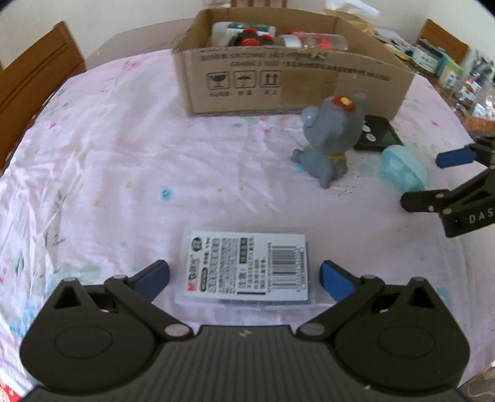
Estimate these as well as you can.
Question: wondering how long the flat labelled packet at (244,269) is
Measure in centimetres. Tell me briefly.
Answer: Taking its longest dimension, the flat labelled packet at (244,269) measures about 7.9 centimetres.

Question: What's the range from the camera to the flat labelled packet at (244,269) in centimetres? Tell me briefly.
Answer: The flat labelled packet at (244,269) is at a depth of 14.2 centimetres.

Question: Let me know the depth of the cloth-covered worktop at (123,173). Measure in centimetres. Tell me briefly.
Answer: In camera coordinates, the cloth-covered worktop at (123,173) has a depth of 18.8 centimetres.

